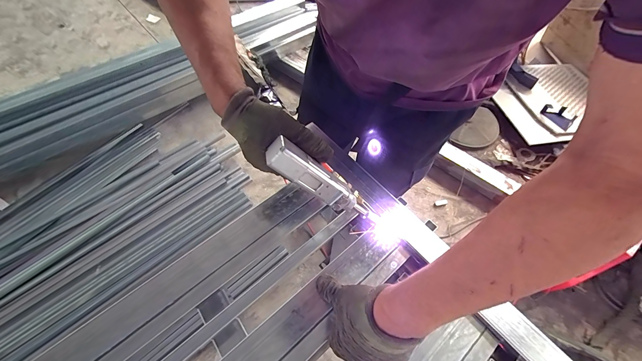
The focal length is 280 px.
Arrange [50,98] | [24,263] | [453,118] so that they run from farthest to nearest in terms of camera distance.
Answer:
1. [50,98]
2. [24,263]
3. [453,118]

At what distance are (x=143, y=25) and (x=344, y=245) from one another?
2.406 meters

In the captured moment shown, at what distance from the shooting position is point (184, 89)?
153.0cm

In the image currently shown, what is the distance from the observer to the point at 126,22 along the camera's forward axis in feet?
6.734

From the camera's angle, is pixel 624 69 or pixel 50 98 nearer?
pixel 624 69

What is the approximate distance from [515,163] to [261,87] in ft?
5.517

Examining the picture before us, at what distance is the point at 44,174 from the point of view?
1318 millimetres

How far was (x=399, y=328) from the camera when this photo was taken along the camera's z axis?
0.305 meters

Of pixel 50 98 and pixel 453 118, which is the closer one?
pixel 453 118

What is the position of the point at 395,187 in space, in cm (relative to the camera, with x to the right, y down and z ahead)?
(20.1, 2.0, 74.5)

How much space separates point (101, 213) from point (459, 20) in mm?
1455

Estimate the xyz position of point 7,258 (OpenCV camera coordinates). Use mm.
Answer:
(-1208, 299, 1069)

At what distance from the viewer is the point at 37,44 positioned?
1804 mm

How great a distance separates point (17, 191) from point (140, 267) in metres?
0.757

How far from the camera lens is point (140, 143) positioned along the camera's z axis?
4.891ft

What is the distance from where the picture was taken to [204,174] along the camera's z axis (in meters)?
1.349

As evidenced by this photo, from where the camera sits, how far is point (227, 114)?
14.18 inches

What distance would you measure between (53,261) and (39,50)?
60.31 inches

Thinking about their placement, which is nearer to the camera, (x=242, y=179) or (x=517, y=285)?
(x=517, y=285)

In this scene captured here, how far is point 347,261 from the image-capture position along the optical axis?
0.457 meters

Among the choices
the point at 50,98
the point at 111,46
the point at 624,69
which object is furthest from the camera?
the point at 111,46

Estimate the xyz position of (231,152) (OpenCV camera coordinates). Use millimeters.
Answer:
(-465, -143, 1437)

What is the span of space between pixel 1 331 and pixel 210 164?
93.3 centimetres
